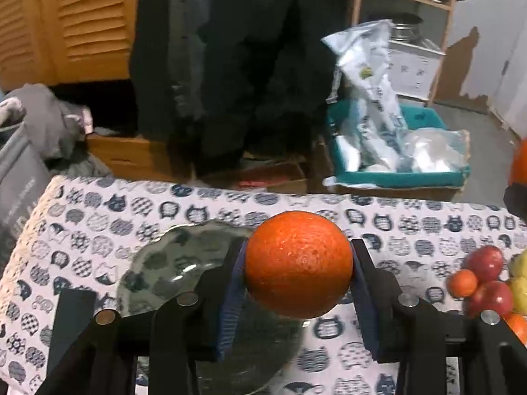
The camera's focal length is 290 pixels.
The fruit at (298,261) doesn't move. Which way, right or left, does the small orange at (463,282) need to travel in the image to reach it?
left

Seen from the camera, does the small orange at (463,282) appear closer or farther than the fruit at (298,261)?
farther

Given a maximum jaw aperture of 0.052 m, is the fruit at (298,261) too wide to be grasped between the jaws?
no

